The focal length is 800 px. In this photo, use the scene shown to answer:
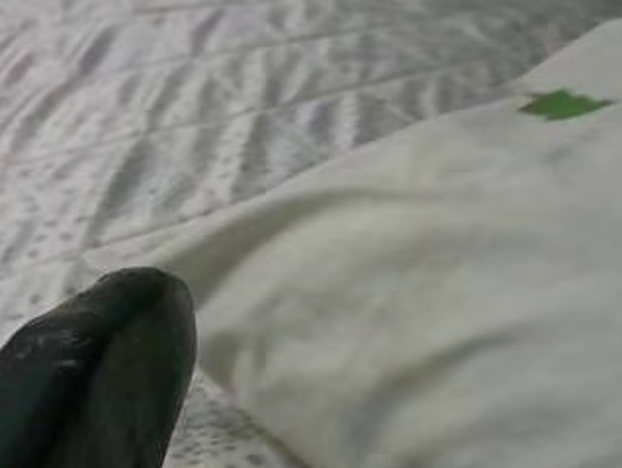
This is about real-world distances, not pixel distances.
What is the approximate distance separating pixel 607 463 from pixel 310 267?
0.422 feet

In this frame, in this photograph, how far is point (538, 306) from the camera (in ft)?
0.88

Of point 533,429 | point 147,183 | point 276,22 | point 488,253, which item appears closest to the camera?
point 533,429

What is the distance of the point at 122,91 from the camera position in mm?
616

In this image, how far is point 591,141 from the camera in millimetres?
324

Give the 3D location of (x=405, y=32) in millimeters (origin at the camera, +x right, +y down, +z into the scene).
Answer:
(92, -193, 769)

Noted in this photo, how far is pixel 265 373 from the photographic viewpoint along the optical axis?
0.31 metres

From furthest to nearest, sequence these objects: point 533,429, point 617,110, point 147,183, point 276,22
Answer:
1. point 276,22
2. point 147,183
3. point 617,110
4. point 533,429

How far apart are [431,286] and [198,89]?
390 millimetres

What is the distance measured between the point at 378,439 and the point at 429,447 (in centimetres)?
2.1

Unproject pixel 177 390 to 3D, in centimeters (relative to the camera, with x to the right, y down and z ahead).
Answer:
(-1.6, 2.0, 10.1)

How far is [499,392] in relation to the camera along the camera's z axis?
261mm

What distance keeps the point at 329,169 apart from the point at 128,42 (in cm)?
40.7

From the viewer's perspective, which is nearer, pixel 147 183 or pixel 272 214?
pixel 272 214

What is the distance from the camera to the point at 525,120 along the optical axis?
0.35 m

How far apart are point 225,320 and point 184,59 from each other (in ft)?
1.29

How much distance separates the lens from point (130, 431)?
0.08m

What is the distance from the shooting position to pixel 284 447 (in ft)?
1.20

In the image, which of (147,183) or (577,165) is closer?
(577,165)

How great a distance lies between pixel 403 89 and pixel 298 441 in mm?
419

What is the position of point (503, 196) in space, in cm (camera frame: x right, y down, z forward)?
(7.4, -1.4, 30.1)

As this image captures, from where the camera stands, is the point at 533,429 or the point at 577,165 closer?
the point at 533,429

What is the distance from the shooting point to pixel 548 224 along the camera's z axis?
0.29 metres
